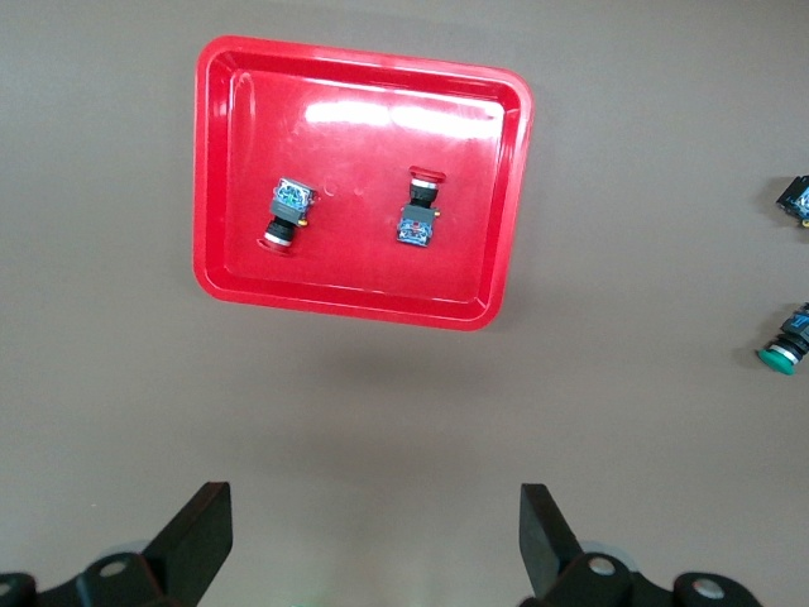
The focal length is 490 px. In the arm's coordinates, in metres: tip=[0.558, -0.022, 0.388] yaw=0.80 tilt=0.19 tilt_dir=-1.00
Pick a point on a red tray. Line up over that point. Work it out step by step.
Red tray: at (338, 120)
Where the gripper would land: (413, 268)
Error right in the picture ≈ -0.075 m
Error up in the picture ≈ 0.158 m
Picture right, in the arm's axes = (cos(yaw), sin(yaw)) = (cos(0.80), sin(0.80)) = (0.697, 0.717)
Picture up, in the arm's axes = (-sin(yaw), cos(yaw)) = (-0.717, 0.697)
Move = error right · picture right + error up · picture up = -0.075 · (0.697, 0.717) + 0.158 · (-0.717, 0.697) = (-0.166, 0.056) m
Goal = tip + move = (0.558, -0.022) + (-0.166, 0.056) = (0.392, 0.034) m
Distance to move = √((-0.166)² + 0.056²) = 0.175 m
Lined up before the move (within 0.02 m)? 0.175 ≥ 0.02, so no
